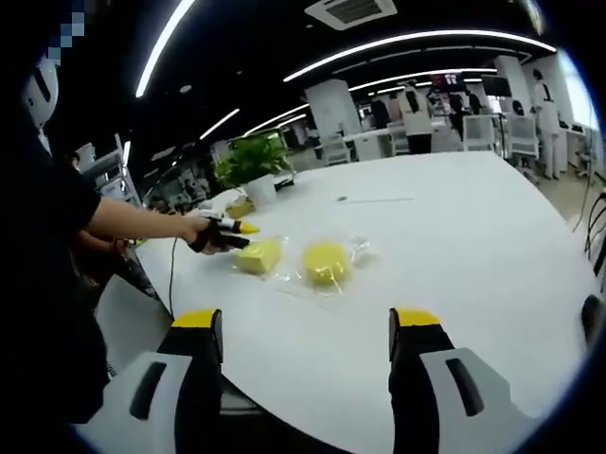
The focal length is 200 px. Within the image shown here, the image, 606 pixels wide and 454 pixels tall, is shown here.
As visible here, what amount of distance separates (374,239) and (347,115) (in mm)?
5595

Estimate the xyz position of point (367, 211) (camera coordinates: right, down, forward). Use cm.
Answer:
(17.1, -3.5, 52.5)

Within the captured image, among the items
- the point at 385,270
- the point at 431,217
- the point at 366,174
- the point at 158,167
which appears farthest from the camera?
the point at 158,167

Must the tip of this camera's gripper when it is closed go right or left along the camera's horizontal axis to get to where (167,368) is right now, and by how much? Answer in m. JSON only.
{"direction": "left", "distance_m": 0.061}

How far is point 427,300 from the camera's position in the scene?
0.729ft

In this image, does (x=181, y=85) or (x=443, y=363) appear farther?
(x=181, y=85)

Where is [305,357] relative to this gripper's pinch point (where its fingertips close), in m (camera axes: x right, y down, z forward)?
(-0.010, 0.114, 0.087)

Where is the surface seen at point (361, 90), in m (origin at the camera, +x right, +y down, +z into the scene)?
(1.697, -4.032, 4.864)

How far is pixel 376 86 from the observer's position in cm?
467.3

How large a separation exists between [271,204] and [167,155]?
527.0 centimetres

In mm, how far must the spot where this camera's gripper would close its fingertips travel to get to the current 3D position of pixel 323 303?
180

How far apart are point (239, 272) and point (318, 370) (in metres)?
0.32

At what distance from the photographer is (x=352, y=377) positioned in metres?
0.17

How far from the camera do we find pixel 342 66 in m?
4.01

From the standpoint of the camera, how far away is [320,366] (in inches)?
7.71

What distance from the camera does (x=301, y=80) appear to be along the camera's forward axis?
4423 mm

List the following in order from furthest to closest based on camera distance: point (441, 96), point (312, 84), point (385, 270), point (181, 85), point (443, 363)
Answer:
point (312, 84) → point (181, 85) → point (441, 96) → point (385, 270) → point (443, 363)

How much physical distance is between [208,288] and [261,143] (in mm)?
686

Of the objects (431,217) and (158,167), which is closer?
(431,217)

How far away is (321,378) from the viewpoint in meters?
0.18

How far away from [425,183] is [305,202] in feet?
1.47

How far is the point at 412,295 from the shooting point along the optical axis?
241 millimetres

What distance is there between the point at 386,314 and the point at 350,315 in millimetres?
51

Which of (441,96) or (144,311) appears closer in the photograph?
(144,311)

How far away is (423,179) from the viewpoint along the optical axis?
0.59 metres

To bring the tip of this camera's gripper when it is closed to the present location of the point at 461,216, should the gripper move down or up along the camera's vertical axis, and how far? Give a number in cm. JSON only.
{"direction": "up", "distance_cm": 7.4}

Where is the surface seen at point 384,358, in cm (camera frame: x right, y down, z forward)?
(9.1, 15.3, 17.6)
